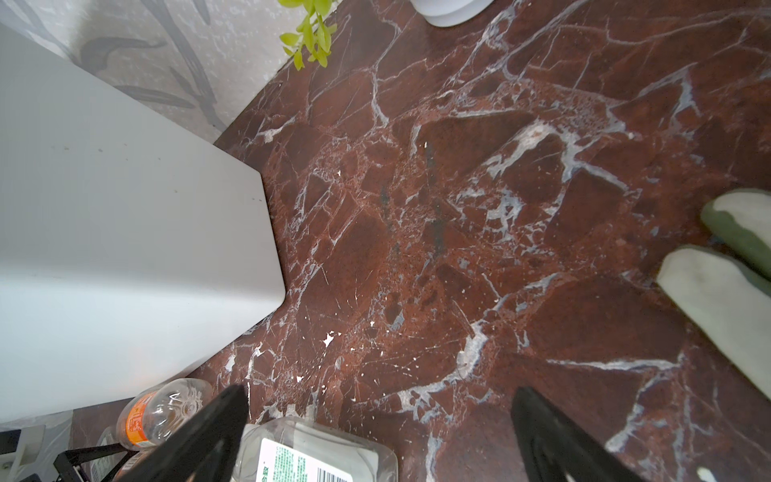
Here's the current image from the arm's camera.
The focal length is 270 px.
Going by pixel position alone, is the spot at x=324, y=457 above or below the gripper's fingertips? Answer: below
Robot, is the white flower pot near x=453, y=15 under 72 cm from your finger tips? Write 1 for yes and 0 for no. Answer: 1
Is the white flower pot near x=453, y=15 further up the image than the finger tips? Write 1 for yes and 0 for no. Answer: 1
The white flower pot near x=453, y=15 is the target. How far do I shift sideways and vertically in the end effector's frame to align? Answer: 7.6 cm right, 15.1 cm up
